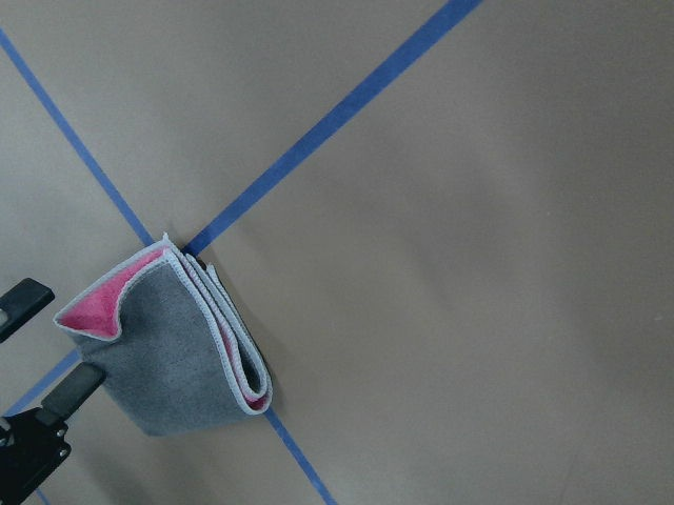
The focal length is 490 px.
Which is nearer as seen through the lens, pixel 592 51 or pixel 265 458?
pixel 592 51

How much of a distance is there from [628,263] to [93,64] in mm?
331

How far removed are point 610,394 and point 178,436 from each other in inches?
12.64

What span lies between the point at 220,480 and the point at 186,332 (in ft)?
0.489

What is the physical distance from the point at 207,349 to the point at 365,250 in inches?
5.17

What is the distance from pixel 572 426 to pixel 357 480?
147mm

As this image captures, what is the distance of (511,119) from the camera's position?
0.721 ft

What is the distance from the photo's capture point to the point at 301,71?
0.255 m

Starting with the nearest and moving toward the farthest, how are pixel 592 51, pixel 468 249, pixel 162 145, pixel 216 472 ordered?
1. pixel 592 51
2. pixel 468 249
3. pixel 162 145
4. pixel 216 472

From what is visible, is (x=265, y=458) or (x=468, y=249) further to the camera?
(x=265, y=458)

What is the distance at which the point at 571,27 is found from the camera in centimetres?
19.9

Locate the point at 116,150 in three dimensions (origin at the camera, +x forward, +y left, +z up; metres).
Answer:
(0.331, 0.151, 0.068)

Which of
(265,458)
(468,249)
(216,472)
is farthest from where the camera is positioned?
(216,472)

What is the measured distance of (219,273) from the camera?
0.325 metres

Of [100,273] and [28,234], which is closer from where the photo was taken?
[100,273]

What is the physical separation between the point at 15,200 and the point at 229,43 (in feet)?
0.829

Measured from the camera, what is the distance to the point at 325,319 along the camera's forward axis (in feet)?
0.982

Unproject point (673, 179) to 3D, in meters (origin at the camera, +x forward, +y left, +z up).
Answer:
(0.201, -0.139, 0.030)

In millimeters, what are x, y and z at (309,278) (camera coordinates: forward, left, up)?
(295, 17, -17)

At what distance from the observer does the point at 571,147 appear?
21.3cm

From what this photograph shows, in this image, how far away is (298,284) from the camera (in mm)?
300

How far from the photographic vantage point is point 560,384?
249 mm

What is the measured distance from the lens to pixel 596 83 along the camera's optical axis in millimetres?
201
